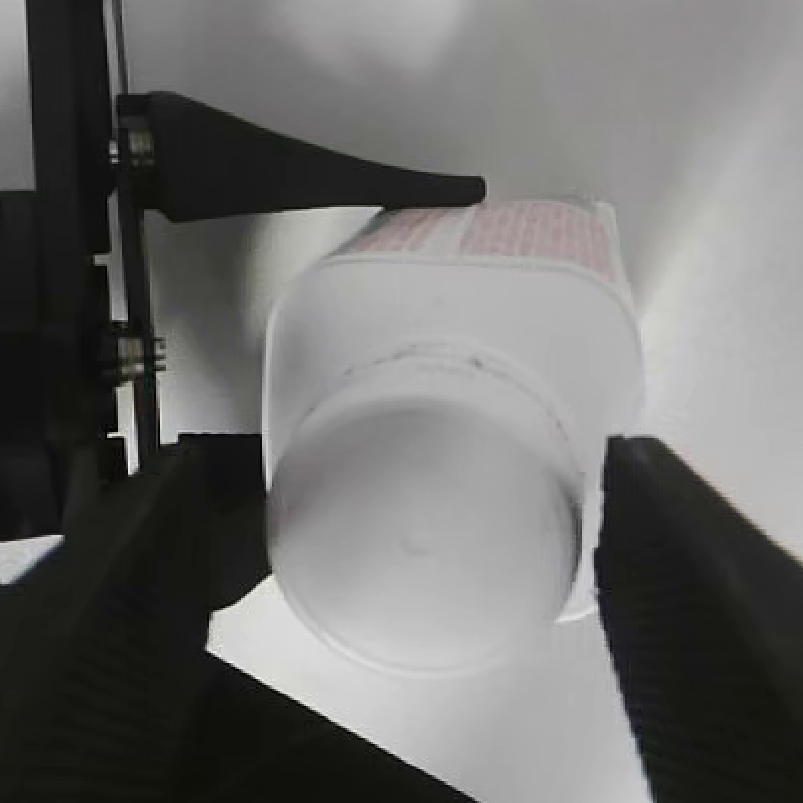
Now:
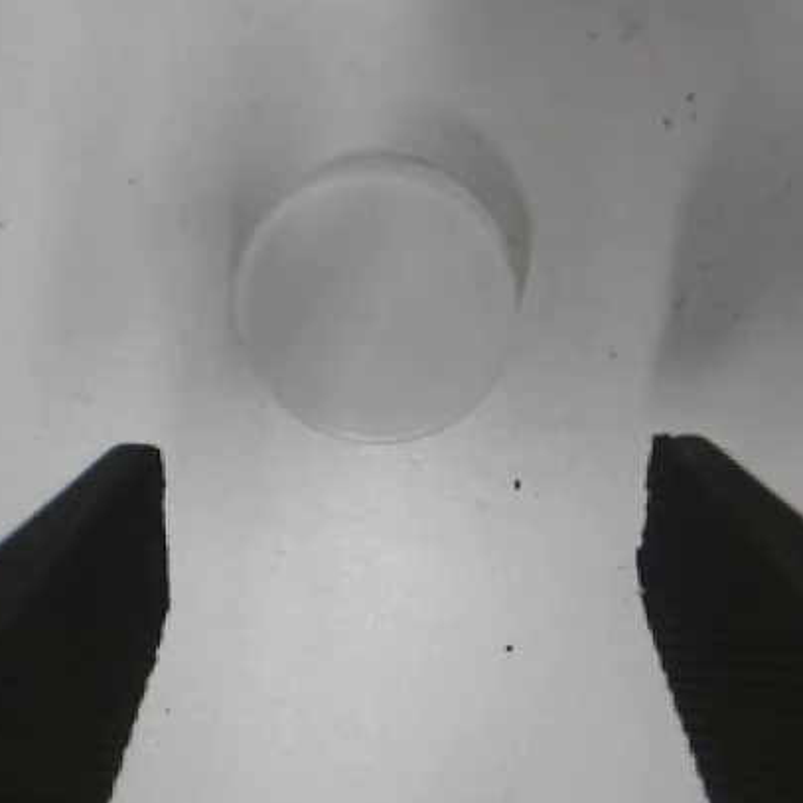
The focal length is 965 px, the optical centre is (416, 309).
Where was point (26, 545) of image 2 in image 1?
on the gripper
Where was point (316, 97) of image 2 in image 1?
out of view
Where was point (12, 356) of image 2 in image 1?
out of view
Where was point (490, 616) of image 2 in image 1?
out of view
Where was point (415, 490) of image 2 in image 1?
out of view
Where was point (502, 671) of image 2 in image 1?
out of view
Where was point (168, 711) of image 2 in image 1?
out of view
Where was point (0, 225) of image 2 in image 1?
out of view
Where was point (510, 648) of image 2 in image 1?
out of view
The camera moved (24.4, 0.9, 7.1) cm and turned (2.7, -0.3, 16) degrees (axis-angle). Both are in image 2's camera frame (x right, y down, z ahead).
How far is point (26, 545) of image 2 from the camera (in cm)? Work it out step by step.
In image 1: it moves with the camera, so can't triangulate
Depth by eye ≈ 9.1 cm
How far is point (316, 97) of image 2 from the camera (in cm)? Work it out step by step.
In image 1: out of view, so can't triangulate
Depth by eye ≈ 13.3 cm
